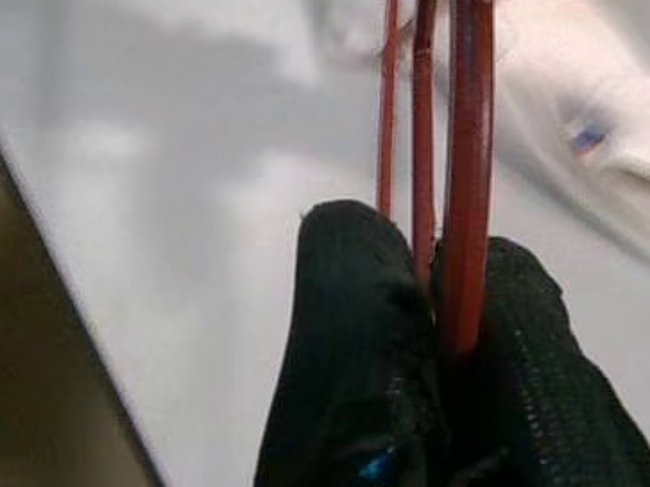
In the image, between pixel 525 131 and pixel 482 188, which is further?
pixel 525 131

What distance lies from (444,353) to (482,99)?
0.025 meters

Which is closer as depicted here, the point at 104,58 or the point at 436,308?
the point at 436,308

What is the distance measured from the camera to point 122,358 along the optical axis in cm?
24.4

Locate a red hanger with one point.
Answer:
(457, 117)

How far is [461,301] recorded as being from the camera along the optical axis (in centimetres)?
7.1

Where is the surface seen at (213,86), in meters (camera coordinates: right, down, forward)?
(-0.049, -0.070, 0.321)

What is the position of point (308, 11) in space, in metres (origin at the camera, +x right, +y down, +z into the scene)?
(-0.008, -0.119, 0.365)

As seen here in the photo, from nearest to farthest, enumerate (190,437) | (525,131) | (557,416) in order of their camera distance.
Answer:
(557,416) → (190,437) → (525,131)

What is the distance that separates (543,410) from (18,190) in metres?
0.240

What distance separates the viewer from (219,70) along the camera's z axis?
0.326 metres

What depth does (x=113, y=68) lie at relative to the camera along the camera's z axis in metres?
0.306

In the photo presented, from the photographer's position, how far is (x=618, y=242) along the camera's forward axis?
373 mm

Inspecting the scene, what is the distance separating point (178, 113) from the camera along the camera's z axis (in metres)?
0.306

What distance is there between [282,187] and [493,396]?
247 millimetres

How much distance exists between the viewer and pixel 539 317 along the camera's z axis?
71 millimetres

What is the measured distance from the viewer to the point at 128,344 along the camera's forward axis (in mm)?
248
